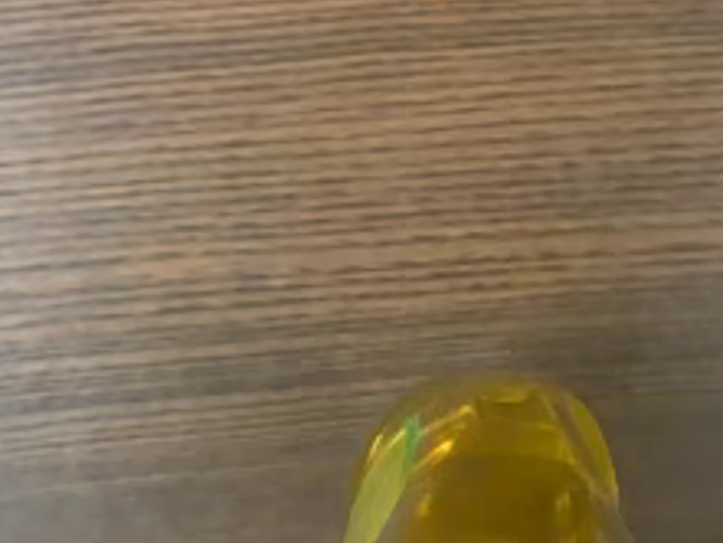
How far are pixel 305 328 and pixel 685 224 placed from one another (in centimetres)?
8.6

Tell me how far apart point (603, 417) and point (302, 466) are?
6.7 centimetres

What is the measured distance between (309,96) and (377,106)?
1.4 centimetres

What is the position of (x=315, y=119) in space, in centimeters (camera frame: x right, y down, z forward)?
(-0.9, -3.1, 23.0)

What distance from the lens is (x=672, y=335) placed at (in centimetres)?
23.0

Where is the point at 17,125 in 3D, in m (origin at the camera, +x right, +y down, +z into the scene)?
(-0.069, -0.029, 0.232)

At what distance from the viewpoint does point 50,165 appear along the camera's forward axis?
23.2cm

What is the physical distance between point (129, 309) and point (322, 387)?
44 millimetres

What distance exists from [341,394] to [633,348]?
65 millimetres

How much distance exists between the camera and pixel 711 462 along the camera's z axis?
0.23 m

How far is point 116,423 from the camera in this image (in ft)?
0.77

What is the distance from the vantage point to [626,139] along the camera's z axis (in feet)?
0.75

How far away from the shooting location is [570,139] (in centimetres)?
22.8

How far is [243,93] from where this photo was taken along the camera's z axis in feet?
0.75

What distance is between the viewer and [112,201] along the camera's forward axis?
0.23 meters

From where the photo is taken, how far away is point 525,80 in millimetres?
228

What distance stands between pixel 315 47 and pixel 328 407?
0.250 ft

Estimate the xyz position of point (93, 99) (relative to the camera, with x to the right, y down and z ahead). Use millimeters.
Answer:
(-54, -35, 231)
